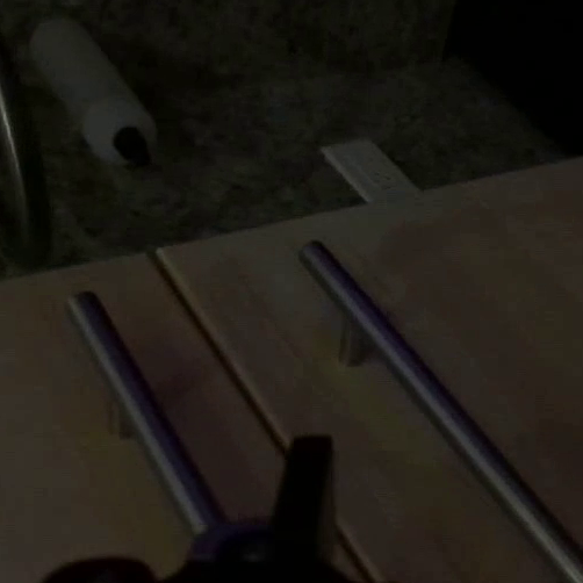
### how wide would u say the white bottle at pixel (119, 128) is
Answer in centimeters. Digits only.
5.9

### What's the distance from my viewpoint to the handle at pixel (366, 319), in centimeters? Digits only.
31.1

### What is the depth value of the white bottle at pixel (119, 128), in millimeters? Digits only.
770

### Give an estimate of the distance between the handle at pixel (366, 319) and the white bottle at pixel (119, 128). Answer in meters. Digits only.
0.561

